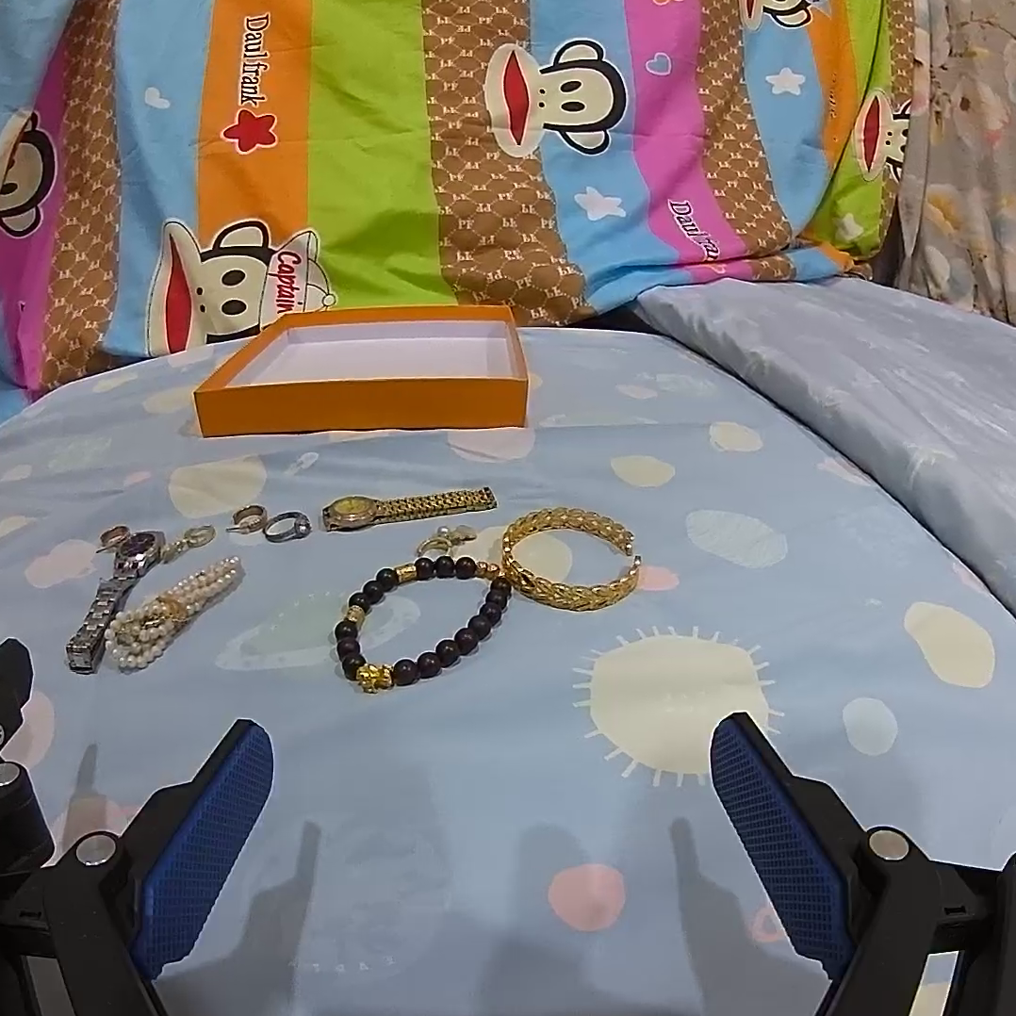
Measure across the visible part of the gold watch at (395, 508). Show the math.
Physical size ≈ 8.0 cm
Edge pixels: (322, 517), (495, 497)
Size in the image = √((495 − 322)² + (517 − 497)²) = 174 px
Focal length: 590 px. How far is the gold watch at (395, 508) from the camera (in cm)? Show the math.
Depth = focal length × physical size / size in the image = 590 × 8.0 / 174 = 27.1 cm
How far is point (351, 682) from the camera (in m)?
0.185
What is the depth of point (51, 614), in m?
0.205
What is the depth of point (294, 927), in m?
0.121
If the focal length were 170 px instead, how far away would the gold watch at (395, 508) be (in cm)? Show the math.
Depth = focal length × physical size / size in the image = 170 × 8.0 / 174 = 7.8 cm
